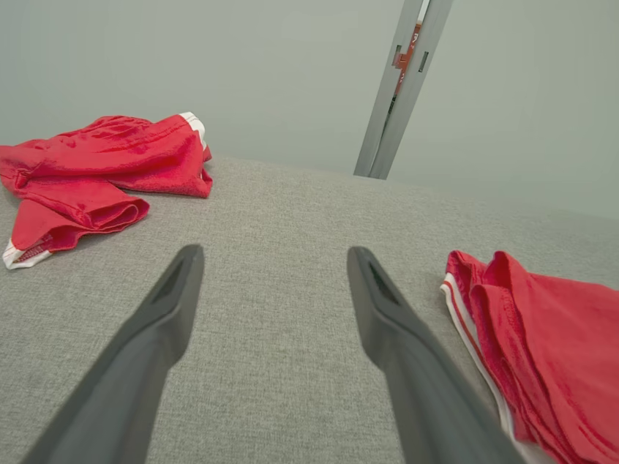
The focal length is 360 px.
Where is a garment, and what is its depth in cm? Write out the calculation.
Pixel: (64, 171)
Endpoints: (20, 204), (209, 151)
Apparent size = √((209 − 20)² + (204 − 151)²) = 196 px
True size ≈ 16.8 cm
Depth = focal length × true size ÷ apparent size = 360 × 16.8 ÷ 196 = 30.9 cm
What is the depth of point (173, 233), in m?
0.289
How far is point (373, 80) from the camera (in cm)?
66.8
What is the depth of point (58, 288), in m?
0.230
